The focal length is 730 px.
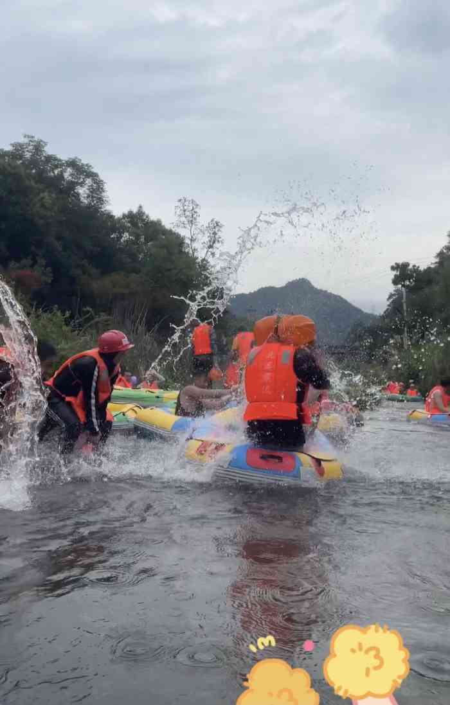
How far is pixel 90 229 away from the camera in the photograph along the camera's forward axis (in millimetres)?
41094

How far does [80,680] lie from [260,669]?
1.48 m

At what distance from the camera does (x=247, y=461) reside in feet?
21.3

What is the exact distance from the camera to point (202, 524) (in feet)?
15.8

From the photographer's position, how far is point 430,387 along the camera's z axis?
25.8 meters

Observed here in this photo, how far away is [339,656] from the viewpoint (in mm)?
1134

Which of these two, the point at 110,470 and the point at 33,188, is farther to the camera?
the point at 33,188

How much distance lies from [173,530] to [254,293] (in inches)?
229

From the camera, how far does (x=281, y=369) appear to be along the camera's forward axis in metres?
6.48

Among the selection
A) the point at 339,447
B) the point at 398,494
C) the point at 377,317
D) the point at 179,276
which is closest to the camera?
the point at 398,494

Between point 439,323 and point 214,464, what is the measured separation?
37597 mm

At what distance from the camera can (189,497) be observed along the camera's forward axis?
5828 millimetres

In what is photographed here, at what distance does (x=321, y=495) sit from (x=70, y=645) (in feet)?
11.7

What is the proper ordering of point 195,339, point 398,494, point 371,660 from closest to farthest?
point 371,660 < point 398,494 < point 195,339

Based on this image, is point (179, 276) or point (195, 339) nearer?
point (195, 339)

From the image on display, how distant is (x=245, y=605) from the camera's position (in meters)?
3.15

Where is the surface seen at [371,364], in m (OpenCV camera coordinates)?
(6.23, 0.49, 30.91)

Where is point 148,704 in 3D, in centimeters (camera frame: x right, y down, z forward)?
(-24, 108, 223)

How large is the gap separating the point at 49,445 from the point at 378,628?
6417mm

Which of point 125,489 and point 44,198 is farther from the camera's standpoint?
point 44,198

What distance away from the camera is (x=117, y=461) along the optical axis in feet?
24.7

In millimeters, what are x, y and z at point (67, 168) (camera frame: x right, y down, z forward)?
(-9169, -10762, 42312)

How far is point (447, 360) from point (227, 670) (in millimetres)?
24810
